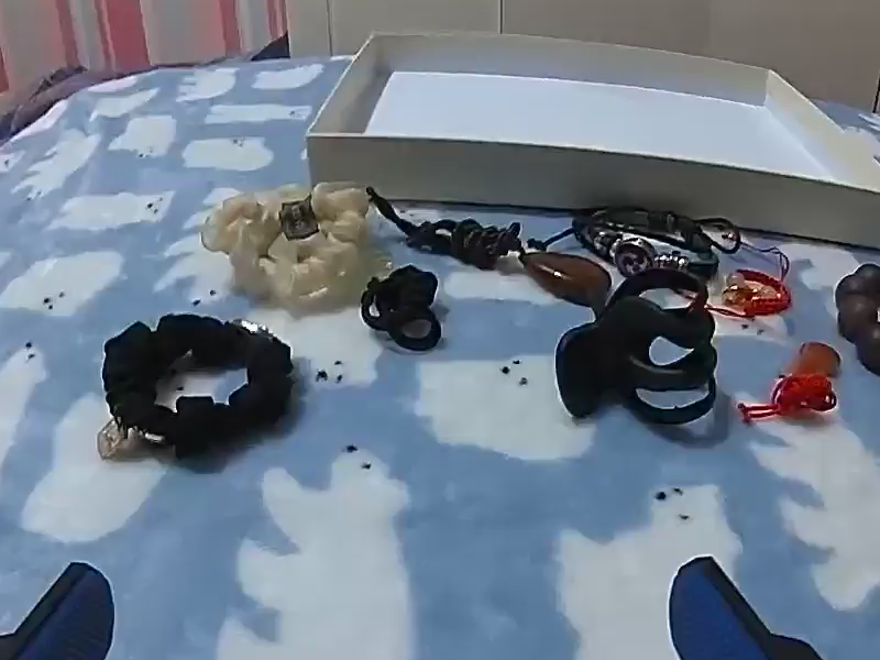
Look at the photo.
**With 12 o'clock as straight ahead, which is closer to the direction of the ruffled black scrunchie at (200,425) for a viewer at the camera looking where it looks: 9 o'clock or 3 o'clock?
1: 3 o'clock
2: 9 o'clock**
2: 9 o'clock

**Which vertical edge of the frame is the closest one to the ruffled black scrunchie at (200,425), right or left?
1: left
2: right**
1: left

